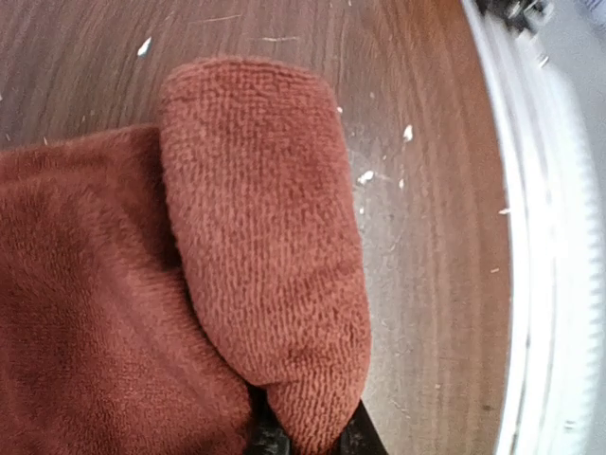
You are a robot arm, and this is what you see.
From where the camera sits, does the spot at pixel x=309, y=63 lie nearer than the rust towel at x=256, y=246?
No
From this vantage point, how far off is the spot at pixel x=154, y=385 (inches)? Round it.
3
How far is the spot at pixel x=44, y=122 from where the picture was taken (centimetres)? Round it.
8
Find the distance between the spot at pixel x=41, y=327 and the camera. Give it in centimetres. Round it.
7
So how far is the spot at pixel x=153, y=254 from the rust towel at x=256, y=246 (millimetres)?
35
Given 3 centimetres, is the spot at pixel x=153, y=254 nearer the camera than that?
No
